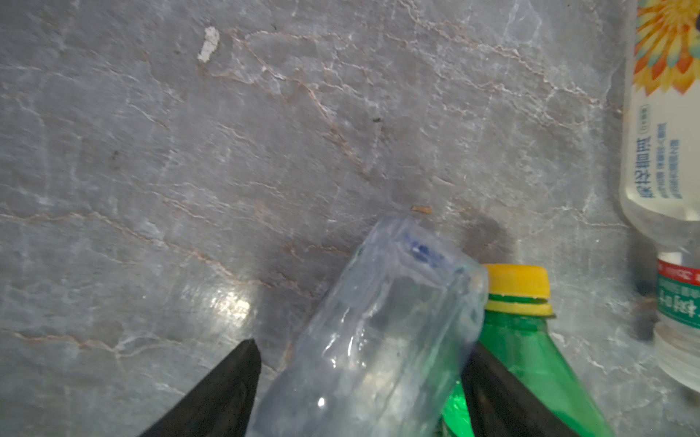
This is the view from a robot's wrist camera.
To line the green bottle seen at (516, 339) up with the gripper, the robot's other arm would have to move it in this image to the left.
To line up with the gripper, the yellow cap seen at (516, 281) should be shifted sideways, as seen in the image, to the left.
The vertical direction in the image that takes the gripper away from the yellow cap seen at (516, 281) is down.
